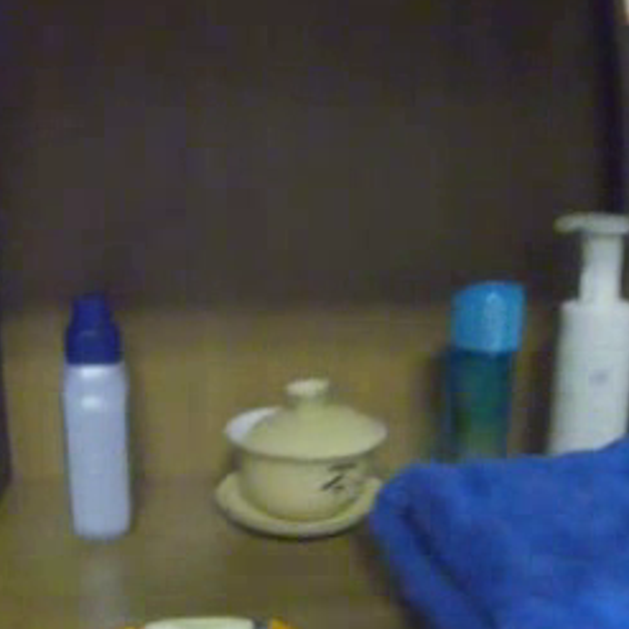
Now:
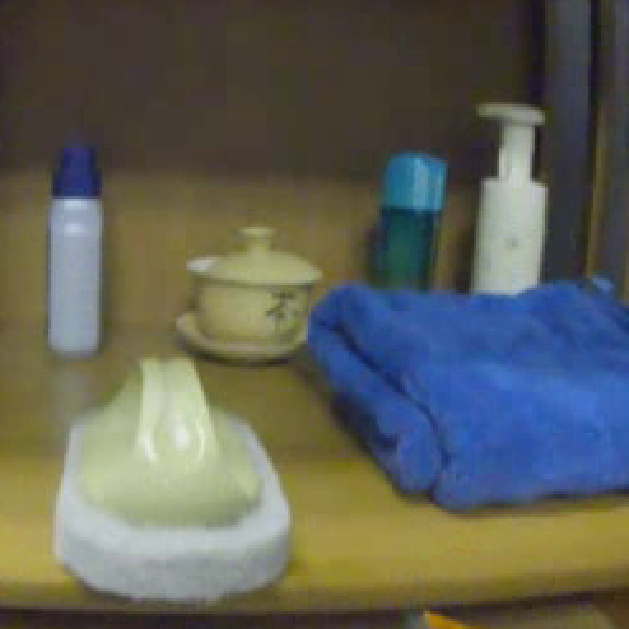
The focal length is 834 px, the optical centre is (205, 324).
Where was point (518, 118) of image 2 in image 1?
[602, 229]
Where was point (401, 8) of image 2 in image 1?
[453, 93]
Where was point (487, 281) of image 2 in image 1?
[572, 424]
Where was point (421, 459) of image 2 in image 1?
out of view
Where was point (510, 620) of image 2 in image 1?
out of view
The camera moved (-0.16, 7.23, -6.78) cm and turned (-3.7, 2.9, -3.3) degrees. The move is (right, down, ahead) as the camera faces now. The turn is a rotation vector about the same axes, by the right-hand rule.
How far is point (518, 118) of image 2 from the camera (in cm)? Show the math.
Match in image 1: (602, 229)
Lens distortion: too large to triangulate
Estimated depth ~ 47.6 cm
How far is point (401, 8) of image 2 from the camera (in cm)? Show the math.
Match in image 1: (453, 93)
Lens distortion: too large to triangulate
Estimated depth ~ 53.9 cm
